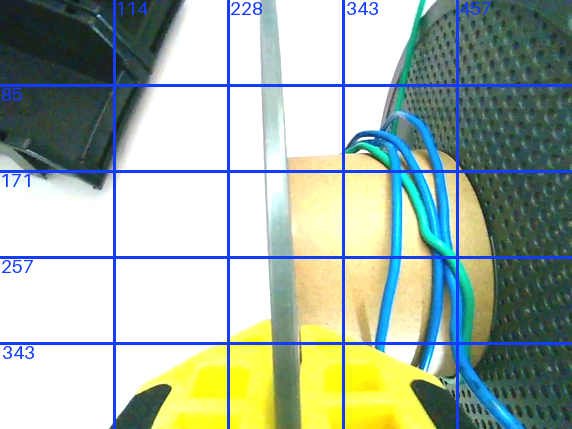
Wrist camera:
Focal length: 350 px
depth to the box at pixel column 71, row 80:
32.9 centimetres.
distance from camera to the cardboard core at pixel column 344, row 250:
10.9 centimetres.
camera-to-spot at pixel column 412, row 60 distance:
15.1 centimetres.
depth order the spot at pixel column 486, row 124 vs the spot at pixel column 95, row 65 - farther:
The spot at pixel column 95, row 65.
